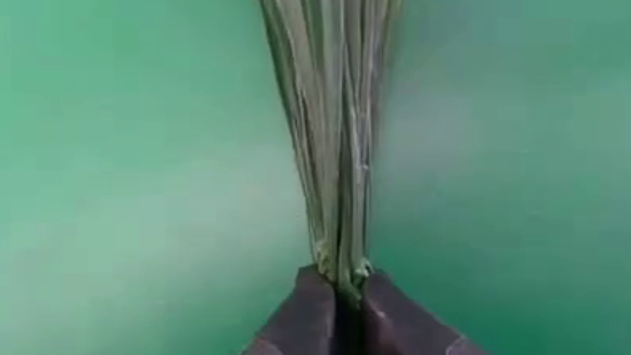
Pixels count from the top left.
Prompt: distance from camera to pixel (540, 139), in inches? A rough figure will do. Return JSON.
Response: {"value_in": 5}

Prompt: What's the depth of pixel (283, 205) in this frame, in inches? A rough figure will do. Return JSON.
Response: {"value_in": 5}

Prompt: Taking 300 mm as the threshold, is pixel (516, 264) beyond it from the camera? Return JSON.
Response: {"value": false}

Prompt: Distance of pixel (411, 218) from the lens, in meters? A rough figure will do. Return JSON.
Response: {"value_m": 0.12}

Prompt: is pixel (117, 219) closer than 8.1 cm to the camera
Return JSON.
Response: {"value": false}

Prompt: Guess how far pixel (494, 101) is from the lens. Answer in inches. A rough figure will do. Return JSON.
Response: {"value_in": 5}

